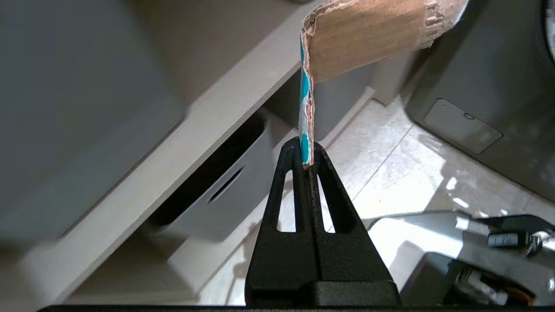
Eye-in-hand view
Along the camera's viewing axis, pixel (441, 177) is 72.6 centimeters out.
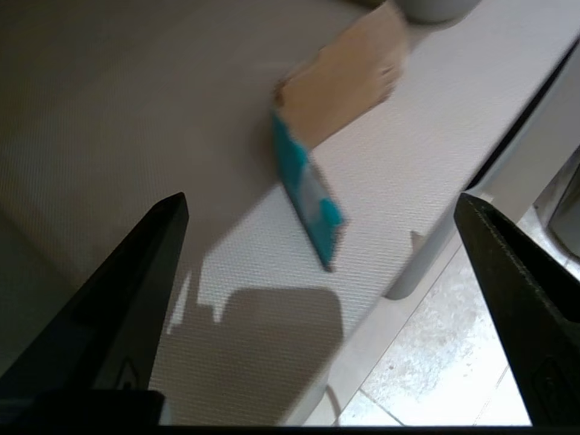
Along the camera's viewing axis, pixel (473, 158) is 18.1 centimeters out.
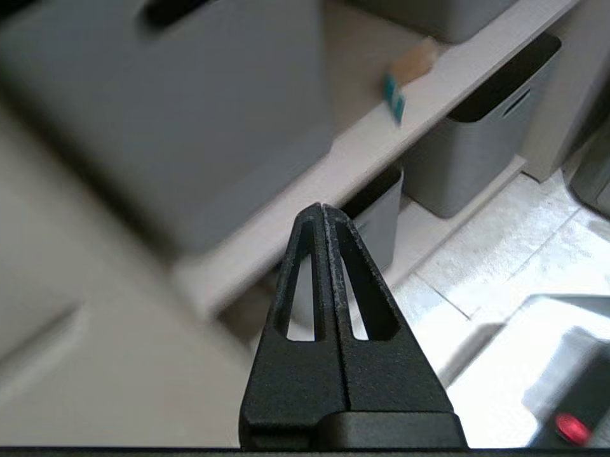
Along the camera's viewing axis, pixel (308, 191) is 53.0 centimeters out.
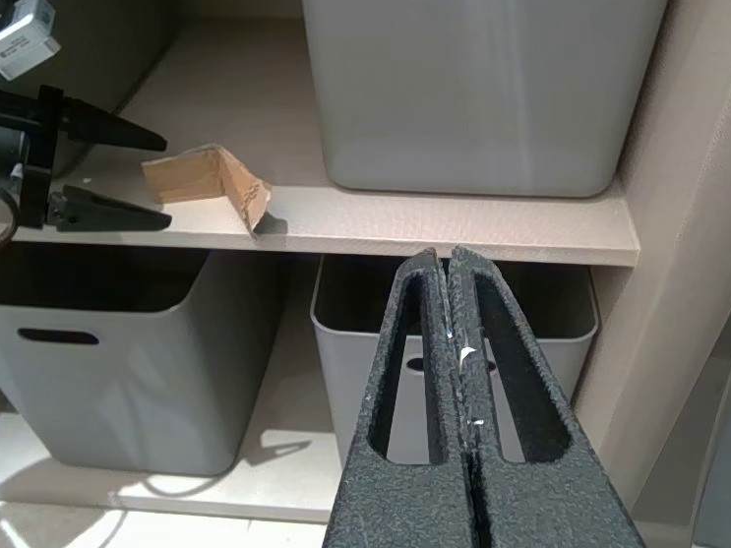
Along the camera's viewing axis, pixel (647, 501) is 56.5 centimeters out.
